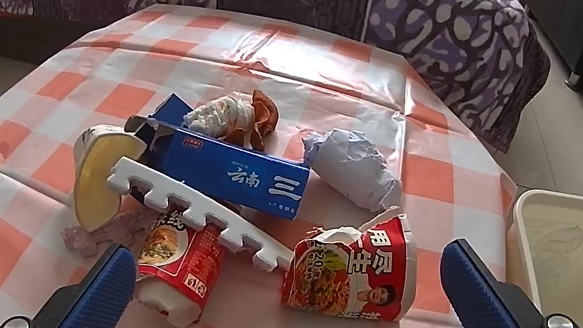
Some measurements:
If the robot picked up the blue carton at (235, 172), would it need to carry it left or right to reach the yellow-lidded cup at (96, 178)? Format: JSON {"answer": "left"}
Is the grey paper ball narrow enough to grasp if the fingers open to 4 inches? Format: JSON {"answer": true}
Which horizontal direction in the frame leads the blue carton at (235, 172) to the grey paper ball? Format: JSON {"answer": "right"}
